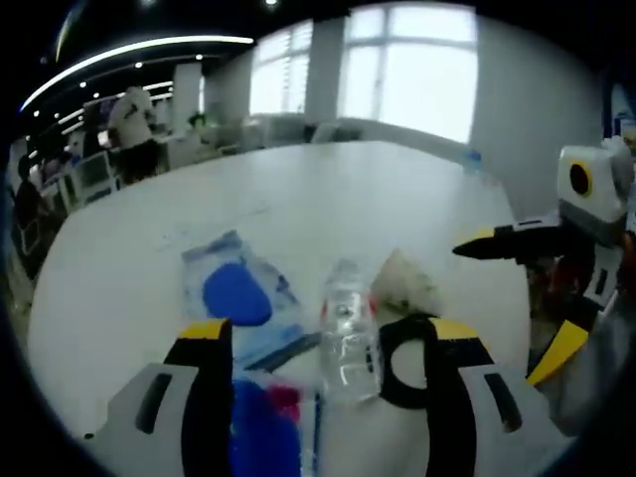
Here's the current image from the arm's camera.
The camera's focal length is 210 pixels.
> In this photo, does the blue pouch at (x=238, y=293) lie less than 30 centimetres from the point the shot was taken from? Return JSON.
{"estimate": true}
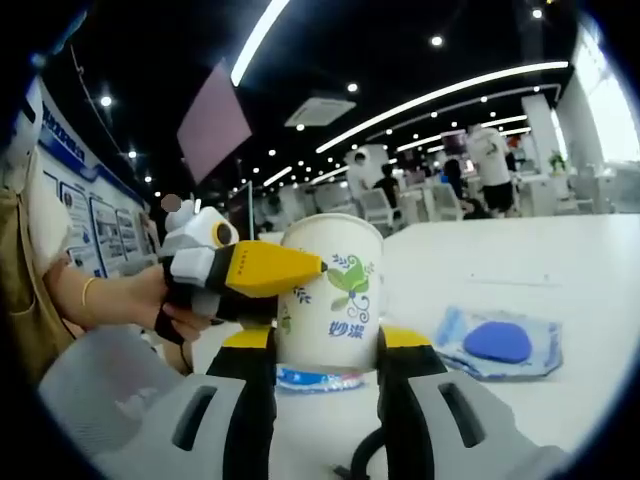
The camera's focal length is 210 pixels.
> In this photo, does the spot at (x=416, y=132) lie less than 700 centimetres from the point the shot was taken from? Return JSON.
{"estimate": true}
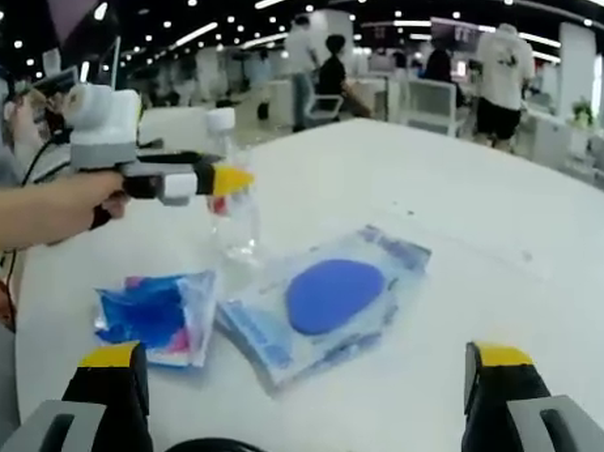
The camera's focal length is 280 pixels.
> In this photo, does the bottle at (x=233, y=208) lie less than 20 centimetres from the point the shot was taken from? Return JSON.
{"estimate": false}
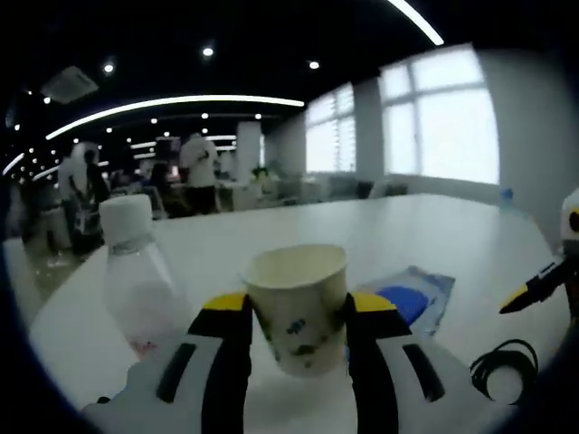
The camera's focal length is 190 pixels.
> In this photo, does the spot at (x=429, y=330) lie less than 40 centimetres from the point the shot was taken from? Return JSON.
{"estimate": true}
